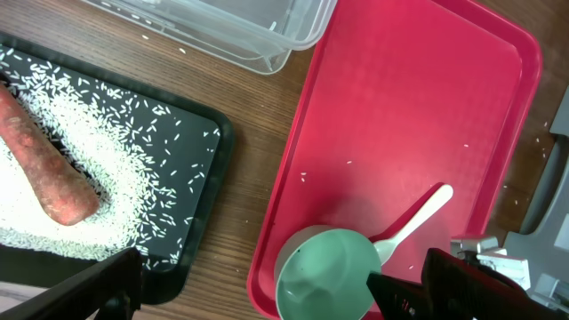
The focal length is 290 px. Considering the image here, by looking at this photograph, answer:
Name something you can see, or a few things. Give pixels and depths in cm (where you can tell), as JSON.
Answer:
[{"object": "flat red tray", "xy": [401, 116], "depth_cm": 34.0}, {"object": "clear plastic tub", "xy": [258, 36]}, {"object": "shallow black rectangular tray", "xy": [213, 169], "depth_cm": 29.2}]

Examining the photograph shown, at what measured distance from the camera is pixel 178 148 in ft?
0.924

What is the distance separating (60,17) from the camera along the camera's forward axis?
9.58 inches

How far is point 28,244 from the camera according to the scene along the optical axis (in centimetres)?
25.9

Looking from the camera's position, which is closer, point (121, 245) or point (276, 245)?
point (121, 245)

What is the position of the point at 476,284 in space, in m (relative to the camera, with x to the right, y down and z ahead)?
(0.047, 0.030, 0.070)

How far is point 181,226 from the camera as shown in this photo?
29.4 centimetres

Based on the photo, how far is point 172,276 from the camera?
0.961ft

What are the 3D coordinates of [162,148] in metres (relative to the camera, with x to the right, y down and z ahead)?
(-0.119, -0.012, 0.278)

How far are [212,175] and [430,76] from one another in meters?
0.278

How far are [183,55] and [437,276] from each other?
270 millimetres

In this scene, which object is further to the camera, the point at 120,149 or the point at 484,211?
the point at 484,211

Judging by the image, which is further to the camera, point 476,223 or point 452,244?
point 476,223

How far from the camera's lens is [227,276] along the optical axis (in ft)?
1.042

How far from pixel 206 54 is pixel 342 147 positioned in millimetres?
172

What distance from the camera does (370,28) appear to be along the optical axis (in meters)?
0.314

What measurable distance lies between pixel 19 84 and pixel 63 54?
0.141 ft

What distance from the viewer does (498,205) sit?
0.406m
